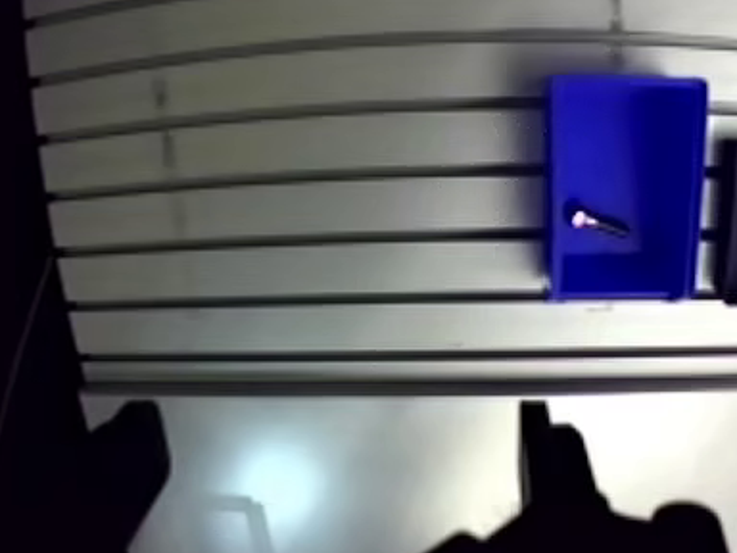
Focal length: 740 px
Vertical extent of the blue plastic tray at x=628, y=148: 8 centimetres
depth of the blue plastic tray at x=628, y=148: 53 centimetres
